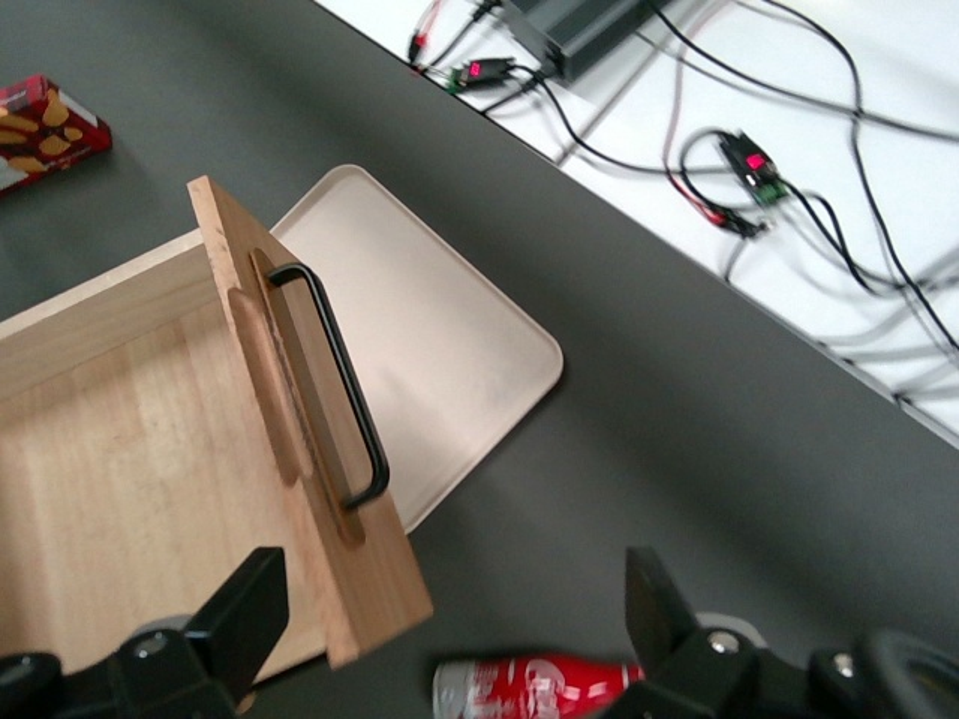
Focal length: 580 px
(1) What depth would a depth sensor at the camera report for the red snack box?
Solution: about 739 millimeters
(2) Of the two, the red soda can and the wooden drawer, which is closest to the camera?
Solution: the wooden drawer
